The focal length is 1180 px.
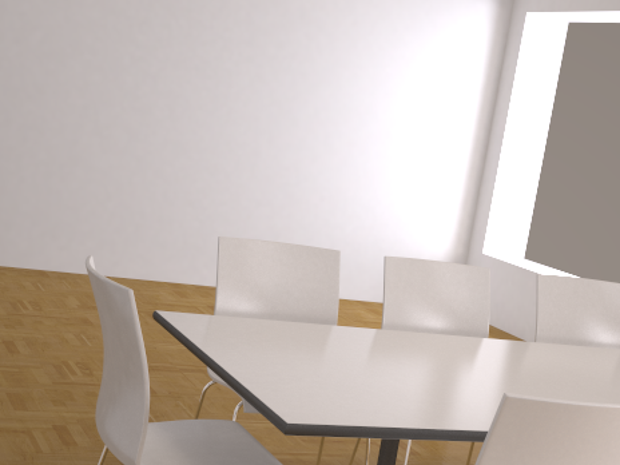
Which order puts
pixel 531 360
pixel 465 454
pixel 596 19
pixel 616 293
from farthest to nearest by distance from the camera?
pixel 596 19 > pixel 465 454 > pixel 616 293 > pixel 531 360

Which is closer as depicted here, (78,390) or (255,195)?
(78,390)

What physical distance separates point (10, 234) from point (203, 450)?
5476 millimetres

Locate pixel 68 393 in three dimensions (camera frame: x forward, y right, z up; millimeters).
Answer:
(5391, -1067, -721)

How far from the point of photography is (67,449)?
181 inches

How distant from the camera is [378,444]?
17.4 ft

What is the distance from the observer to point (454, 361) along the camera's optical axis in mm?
3732

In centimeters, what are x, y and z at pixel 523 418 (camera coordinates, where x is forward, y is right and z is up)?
(242, 44, -39)

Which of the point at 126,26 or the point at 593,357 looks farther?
the point at 126,26

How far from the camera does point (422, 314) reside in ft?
15.0

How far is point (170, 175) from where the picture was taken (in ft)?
28.6

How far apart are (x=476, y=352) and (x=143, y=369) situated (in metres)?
1.41

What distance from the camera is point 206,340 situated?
3469 millimetres

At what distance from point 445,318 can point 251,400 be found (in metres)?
1.84

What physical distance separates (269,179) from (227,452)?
5.86m

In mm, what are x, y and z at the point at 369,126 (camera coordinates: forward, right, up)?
(9210, 463, 817)

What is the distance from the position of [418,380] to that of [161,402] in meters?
2.34

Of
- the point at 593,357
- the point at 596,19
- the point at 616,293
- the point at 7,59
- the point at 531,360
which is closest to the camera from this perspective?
the point at 531,360

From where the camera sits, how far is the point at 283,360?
3361mm

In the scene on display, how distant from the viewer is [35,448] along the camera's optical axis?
455 cm

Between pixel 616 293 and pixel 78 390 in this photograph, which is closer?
pixel 616 293

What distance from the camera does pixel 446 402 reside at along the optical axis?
314cm

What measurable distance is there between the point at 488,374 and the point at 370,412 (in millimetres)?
798
